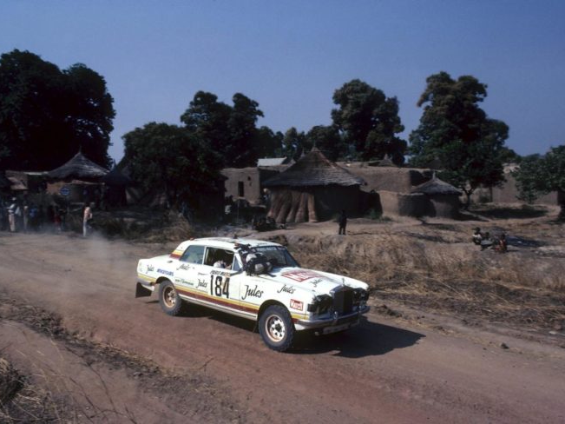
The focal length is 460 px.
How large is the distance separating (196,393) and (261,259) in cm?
304

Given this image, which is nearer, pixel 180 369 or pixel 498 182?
pixel 180 369

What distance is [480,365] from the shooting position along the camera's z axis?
24.1ft

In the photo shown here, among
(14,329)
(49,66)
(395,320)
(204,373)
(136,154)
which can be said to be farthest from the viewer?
(49,66)

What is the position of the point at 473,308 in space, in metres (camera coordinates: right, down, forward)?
(4.53, 2.28, 11.09)

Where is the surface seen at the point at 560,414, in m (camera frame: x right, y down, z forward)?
(3.38, 2.47, 5.73)

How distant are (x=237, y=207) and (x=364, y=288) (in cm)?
2473

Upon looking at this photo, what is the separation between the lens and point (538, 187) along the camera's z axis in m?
30.8

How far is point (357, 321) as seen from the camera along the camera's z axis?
8010 millimetres

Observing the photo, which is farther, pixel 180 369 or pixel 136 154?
pixel 136 154

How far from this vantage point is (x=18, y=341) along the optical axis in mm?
7296

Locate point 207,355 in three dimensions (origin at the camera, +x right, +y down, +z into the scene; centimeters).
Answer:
(-118, 227, 721)

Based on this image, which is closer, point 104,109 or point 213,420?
point 213,420

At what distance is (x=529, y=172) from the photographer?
31368 mm

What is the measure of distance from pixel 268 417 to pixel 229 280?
10.7ft

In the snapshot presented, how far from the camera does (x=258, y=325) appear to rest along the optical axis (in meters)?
8.16

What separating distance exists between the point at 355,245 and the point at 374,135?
4356cm

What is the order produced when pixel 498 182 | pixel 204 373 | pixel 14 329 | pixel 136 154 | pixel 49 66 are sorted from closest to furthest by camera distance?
pixel 204 373
pixel 14 329
pixel 136 154
pixel 498 182
pixel 49 66

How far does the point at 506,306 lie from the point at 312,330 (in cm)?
614

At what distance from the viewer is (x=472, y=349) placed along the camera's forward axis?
8.16 metres

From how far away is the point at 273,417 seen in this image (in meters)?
5.40

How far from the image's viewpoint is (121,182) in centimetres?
3713

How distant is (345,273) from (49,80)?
1807 inches
